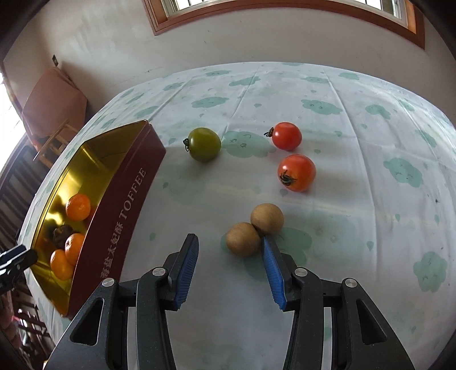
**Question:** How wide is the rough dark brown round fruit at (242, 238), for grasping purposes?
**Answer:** Around 2.3 centimetres.

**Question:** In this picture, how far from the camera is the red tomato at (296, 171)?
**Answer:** Around 12.9 centimetres.

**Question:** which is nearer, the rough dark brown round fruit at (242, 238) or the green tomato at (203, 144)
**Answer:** The rough dark brown round fruit.

